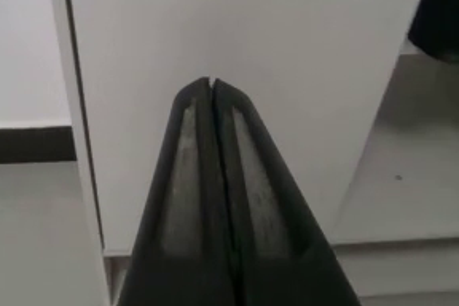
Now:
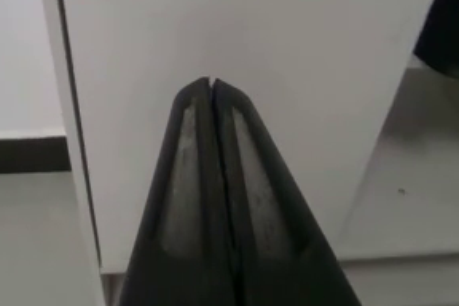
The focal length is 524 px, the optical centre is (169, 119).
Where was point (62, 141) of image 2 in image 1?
[68, 130]
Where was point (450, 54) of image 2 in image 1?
[444, 40]
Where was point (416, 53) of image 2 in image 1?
[410, 39]
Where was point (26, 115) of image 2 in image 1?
[29, 106]
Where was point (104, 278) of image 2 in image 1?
[107, 261]
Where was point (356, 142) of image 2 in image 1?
[352, 126]
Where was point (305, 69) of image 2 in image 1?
[302, 54]
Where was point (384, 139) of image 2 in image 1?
[379, 127]
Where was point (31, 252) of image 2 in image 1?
[34, 241]
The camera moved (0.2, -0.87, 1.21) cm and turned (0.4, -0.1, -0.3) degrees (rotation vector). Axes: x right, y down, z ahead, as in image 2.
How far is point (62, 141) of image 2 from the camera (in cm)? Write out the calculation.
Match in image 1: (68, 130)
Lens distortion: small
Corrected for the turn = (68, 130) rotated by (-0.4, 0.1, 0.3) degrees = (69, 133)
Parallax in y = 133 - 141 = -8 px, too small to triangulate
Depth by eye ~ 77.2 cm
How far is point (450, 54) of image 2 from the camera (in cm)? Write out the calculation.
Match in image 1: (444, 40)
Lens distortion: small
Corrected for the turn = (444, 40) rotated by (-0.4, 0.1, 0.3) degrees = (445, 45)
Parallax in y = 45 - 54 = -9 px, too small to triangulate
Depth by eye ~ 45.1 cm
